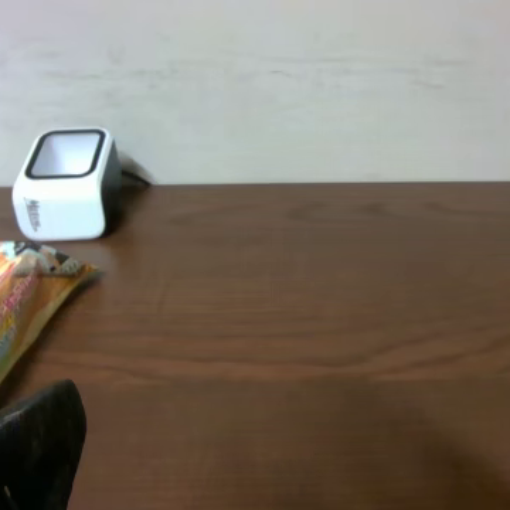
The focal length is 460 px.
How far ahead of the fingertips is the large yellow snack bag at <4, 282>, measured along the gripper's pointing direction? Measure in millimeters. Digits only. 216
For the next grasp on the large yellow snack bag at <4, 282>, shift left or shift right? left
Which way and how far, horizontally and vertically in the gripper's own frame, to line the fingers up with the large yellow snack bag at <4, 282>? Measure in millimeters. 221 left, 84 down
